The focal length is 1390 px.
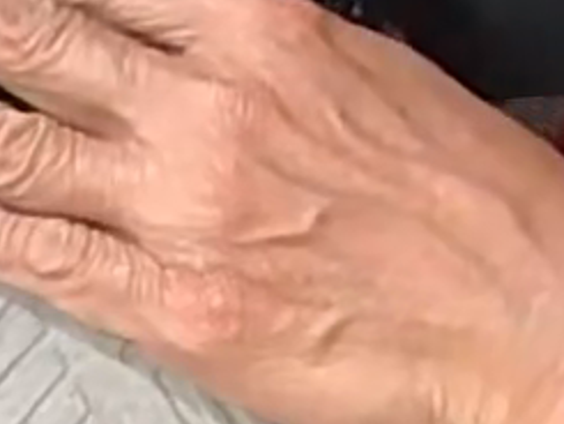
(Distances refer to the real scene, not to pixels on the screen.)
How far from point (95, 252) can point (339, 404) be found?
0.052m

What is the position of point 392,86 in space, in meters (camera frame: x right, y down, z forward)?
(0.019, -0.022, 0.249)

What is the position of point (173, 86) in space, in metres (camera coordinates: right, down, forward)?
(-0.019, -0.022, 0.246)

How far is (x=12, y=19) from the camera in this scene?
0.252m

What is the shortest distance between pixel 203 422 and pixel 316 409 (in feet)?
0.078

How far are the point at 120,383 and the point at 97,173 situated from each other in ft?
0.129

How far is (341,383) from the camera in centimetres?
23.7

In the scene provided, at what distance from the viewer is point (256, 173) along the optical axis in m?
0.238

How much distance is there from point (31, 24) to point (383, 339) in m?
0.085

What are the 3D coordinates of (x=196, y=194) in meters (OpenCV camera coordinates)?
(-0.015, -0.003, 0.237)

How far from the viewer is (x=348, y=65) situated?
24.9 centimetres

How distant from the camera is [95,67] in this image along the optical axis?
248 mm

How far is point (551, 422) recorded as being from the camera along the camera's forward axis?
0.758ft

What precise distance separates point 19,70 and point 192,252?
0.156 feet

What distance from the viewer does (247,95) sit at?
242mm

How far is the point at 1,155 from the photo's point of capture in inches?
9.79

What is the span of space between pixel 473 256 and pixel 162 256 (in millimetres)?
53

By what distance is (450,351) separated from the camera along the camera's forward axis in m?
0.235
